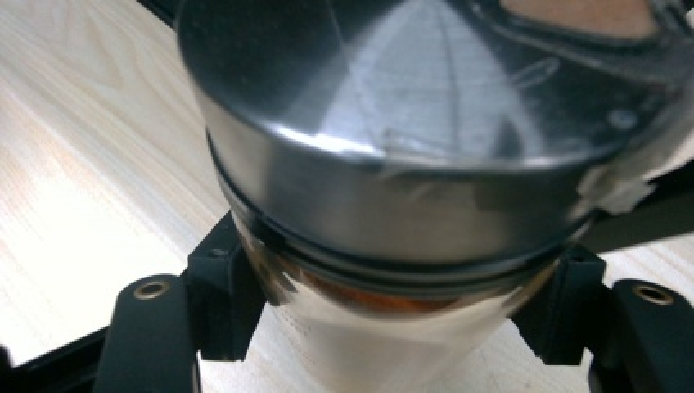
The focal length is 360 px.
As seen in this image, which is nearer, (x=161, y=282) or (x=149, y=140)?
(x=161, y=282)

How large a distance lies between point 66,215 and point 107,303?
0.184 ft

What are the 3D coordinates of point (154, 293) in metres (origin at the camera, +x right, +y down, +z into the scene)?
(-0.036, 0.018, 0.066)

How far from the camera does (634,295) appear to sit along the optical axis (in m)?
0.064

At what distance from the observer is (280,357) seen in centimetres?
17.5

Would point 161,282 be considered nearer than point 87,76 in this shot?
Yes

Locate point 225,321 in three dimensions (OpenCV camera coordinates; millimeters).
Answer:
(-25, 26, 74)

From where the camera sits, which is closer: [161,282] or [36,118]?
[161,282]

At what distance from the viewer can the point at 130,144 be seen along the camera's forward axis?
0.209m

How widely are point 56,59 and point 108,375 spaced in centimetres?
25.8

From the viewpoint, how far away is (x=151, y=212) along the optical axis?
0.198 m

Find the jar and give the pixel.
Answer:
(393, 162)

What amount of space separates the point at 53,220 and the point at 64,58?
108 millimetres

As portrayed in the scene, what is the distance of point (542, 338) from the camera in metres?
0.075

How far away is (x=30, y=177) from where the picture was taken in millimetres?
202

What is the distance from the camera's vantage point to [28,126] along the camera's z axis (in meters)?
0.211

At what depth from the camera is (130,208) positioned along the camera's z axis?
198 mm

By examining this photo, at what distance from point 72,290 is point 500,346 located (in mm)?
223
